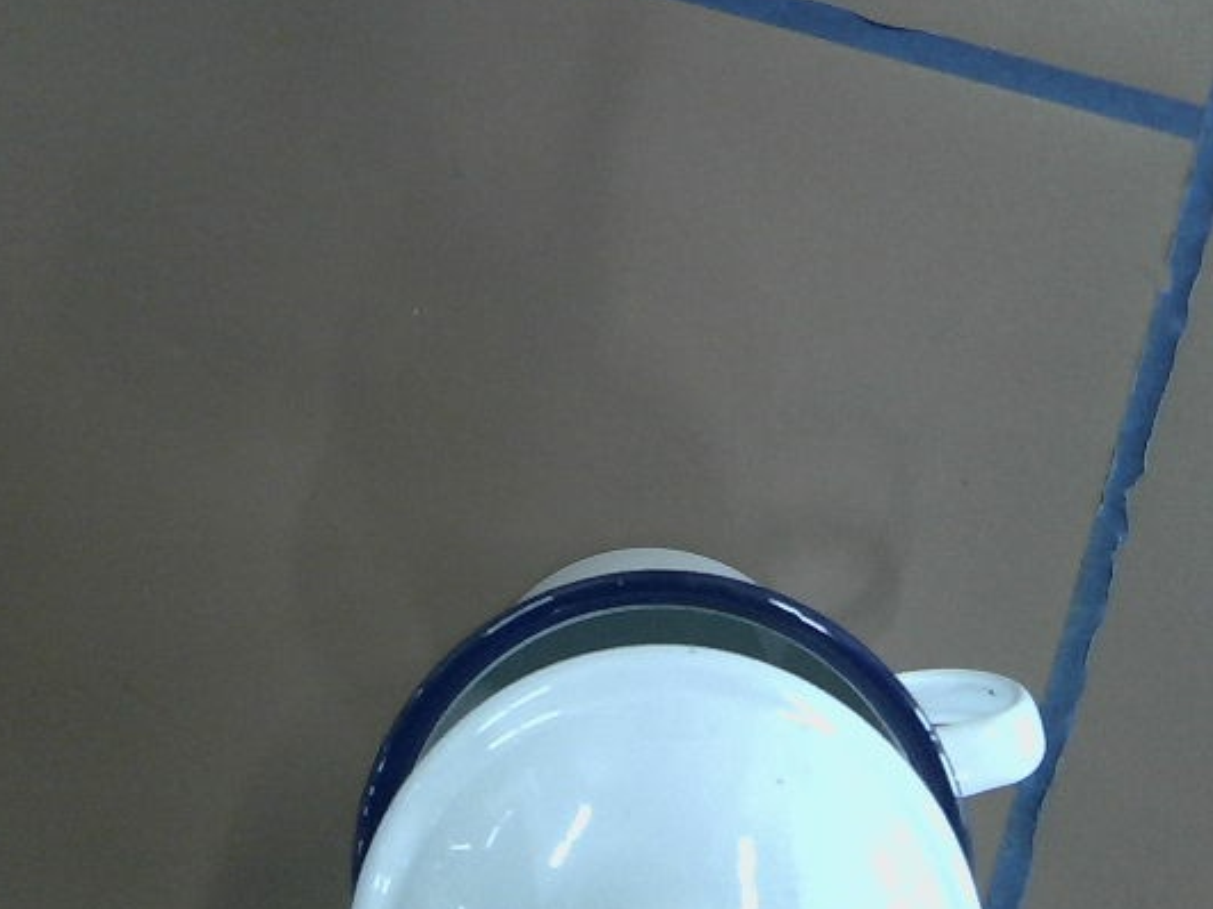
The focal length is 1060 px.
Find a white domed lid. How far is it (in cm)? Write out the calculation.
Pixel: (663, 821)
Edge pixels: (391, 801), (935, 801)
Size in the image = 935 - 391 = 544 px
Actual size ≈ 8.3 cm
Distance from the camera = focal length × actual size / size in the image = 1060 × 8.3 / 544 = 16.2 cm
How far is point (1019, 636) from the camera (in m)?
0.287
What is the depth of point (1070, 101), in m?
0.288
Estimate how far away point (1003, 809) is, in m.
0.287
